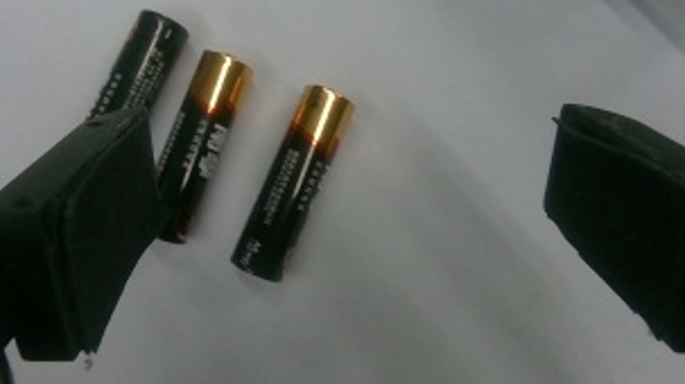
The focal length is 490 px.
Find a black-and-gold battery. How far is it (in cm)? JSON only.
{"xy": [222, 77], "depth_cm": 12.6}
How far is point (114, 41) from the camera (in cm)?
14.1
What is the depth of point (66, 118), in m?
0.138
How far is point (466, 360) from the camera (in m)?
0.126
